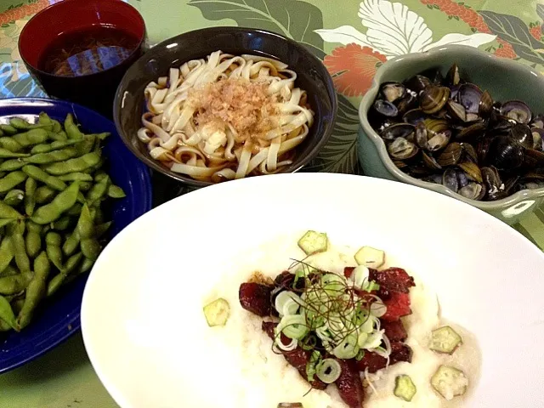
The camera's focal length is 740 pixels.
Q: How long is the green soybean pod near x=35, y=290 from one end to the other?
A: approximately 55 mm
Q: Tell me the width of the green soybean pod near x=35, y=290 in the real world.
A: approximately 14 mm
